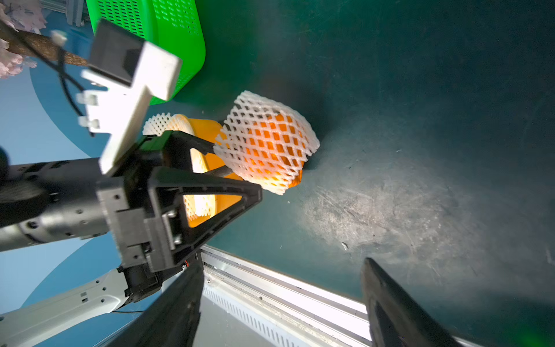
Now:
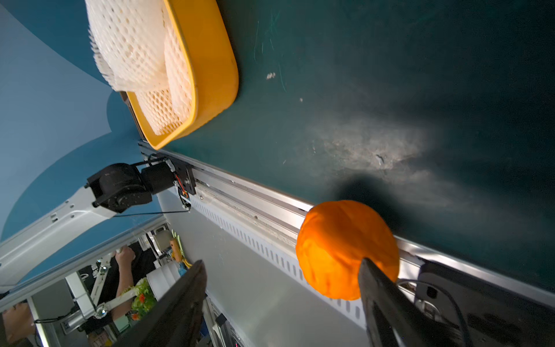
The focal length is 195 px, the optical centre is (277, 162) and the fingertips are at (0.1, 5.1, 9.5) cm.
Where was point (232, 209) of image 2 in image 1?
[238, 291]
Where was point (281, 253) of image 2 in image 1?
[285, 334]
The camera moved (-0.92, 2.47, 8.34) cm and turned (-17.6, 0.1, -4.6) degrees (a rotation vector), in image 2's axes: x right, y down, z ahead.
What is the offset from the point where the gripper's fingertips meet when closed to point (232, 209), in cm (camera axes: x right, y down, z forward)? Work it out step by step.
In image 1: (238, 291)
Lens distortion: small
Without the rotation = (238, 291) rotated by (17.6, -0.1, 4.6) degrees = (236, 215)
Parallax in y = 215 - 209 = 6 px, too small to triangulate
Estimated depth ≈ 34.7 cm
Right of the camera ≈ -8.1 cm
Down from the camera ≈ 7.8 cm
From the fingertips = (right, down, depth) - fingertips = (-8.1, 7.8, 34.7) - (0.1, 5.1, 9.5) = (-8.2, 2.7, 25.2) cm
If I closed now, would that point be between the fingertips? no
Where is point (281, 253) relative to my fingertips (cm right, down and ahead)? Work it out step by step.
In image 1: (285, 334)
Lens distortion: small
Without the rotation = (285, 334) rotated by (17.6, -0.1, 4.6) degrees = (274, 248)
Parallax in x = 274 - 281 = -7 px, too small to triangulate
Estimated depth ≈ 28.7 cm
Right of the camera ≈ 0.5 cm
Down from the camera ≈ 12.4 cm
From the fingertips = (right, down, depth) - fingertips = (0.5, 12.4, 28.7) - (0.1, 5.1, 9.5) = (0.4, 7.3, 19.2) cm
If I closed now, would that point be between the fingertips? no
